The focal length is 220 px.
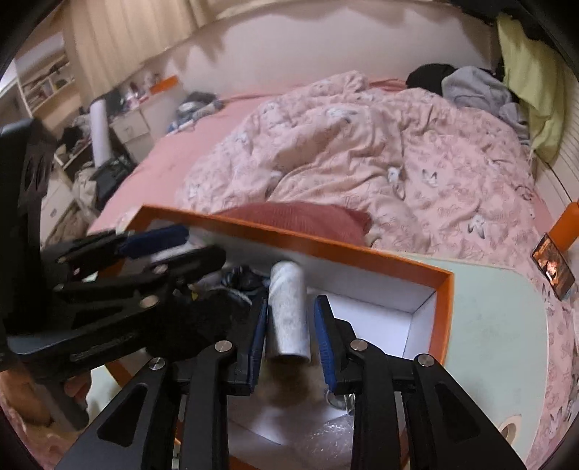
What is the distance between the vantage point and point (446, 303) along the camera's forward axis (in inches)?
3.30

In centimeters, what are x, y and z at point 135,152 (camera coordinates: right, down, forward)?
(-107.5, -66.1, 118.7)

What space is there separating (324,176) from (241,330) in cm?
39.0

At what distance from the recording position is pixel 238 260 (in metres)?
0.17

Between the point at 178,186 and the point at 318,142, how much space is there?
20.32 inches

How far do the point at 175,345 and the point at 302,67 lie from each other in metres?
1.31

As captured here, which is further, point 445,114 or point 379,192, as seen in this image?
point 445,114

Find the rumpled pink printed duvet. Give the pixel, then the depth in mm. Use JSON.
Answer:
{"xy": [362, 152], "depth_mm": 419}

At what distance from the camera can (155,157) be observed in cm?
94.9

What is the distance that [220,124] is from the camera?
0.97 m

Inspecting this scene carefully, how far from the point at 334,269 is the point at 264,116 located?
804 millimetres

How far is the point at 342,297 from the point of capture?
0.527 ft

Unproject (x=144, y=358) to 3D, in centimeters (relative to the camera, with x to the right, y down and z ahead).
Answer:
(-10.9, 8.4, 12.6)

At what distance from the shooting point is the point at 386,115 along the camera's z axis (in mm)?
494

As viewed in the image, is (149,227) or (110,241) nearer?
(110,241)

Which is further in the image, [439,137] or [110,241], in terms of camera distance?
[439,137]

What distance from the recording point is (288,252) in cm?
13.7

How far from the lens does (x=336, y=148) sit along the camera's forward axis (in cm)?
42.7
